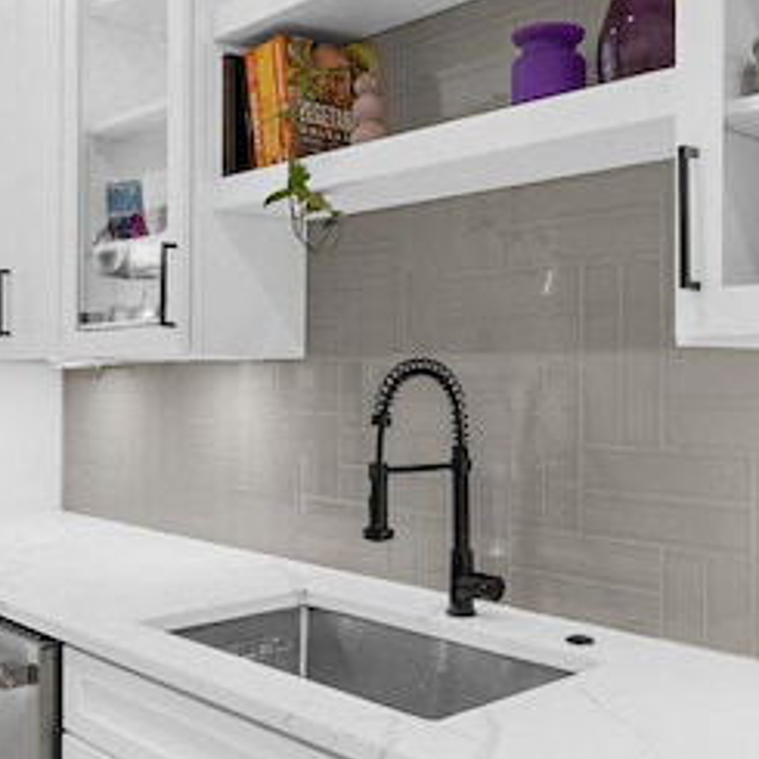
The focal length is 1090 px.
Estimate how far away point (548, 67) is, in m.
1.683
